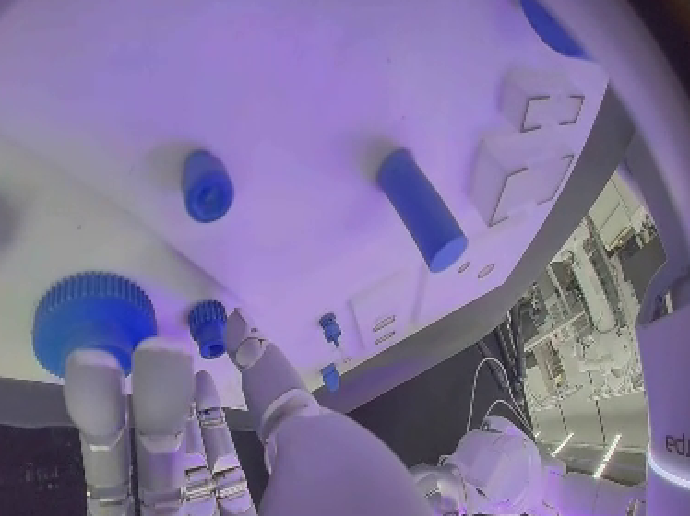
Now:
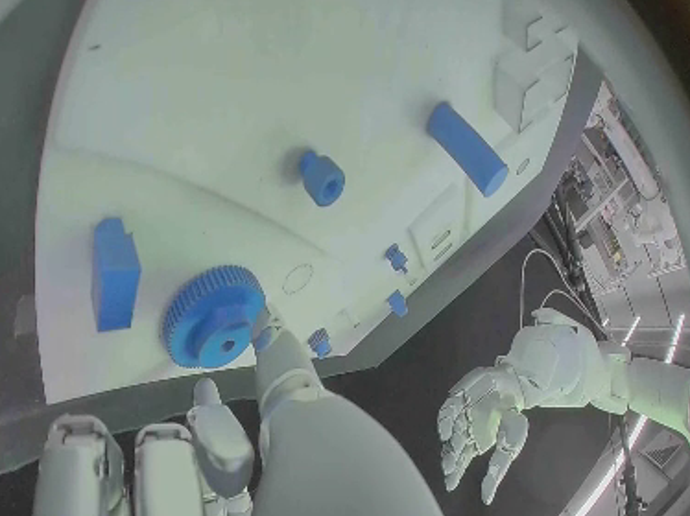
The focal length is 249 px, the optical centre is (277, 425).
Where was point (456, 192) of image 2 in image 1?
[407, 278]
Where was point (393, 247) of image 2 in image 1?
[329, 316]
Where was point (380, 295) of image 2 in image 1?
[312, 364]
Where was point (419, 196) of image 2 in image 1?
[365, 267]
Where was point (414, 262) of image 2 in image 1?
[352, 339]
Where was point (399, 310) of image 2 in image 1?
[331, 385]
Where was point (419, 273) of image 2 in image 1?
[357, 353]
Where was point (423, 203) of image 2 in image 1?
[369, 277]
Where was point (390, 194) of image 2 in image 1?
[322, 247]
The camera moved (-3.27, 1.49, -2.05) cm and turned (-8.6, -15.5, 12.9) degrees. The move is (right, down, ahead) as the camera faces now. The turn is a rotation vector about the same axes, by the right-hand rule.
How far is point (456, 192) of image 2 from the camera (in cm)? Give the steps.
Match in image 1: (407, 278)
Lens distortion: too large to triangulate
Depth: about 14.1 cm
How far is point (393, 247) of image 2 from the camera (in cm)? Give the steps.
Match in image 1: (329, 316)
Lens distortion: too large to triangulate
Depth: about 18.0 cm
